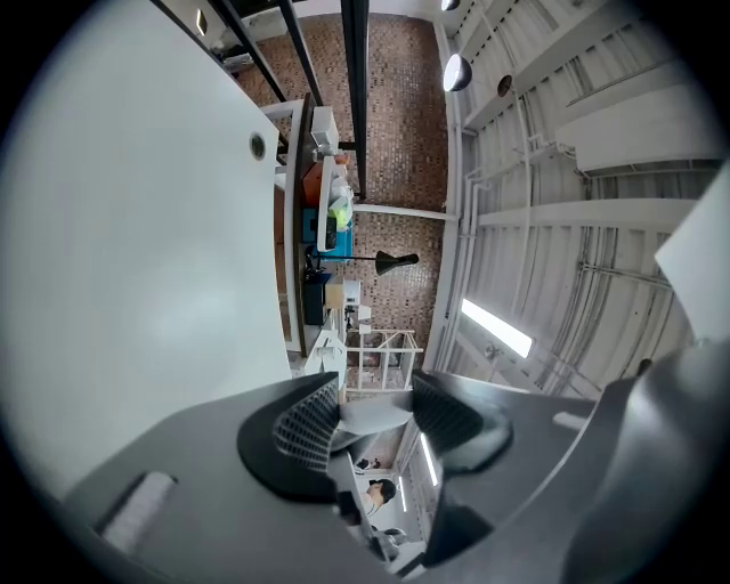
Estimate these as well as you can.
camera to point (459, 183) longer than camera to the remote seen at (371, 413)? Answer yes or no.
Yes
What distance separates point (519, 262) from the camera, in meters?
Approximately 1.749 m
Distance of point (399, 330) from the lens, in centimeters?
Approximately 312.9 cm
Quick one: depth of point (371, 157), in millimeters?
Approximately 2376 mm
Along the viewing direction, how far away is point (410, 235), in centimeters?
Approximately 270.6 cm
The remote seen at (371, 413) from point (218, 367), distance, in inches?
Approximately 11.8 in
